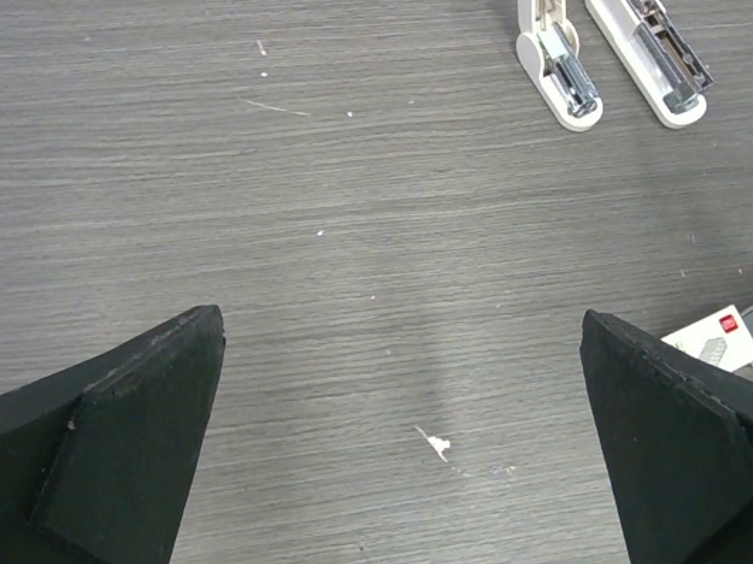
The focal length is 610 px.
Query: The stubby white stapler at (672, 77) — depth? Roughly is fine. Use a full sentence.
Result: From where the picture was taken, the stubby white stapler at (672, 77) is about 36 centimetres away.
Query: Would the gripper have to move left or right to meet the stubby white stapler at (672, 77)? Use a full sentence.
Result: The side of the gripper that the stubby white stapler at (672, 77) is on is the right.
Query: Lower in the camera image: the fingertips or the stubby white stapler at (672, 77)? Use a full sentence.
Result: The fingertips are lower in the camera image.
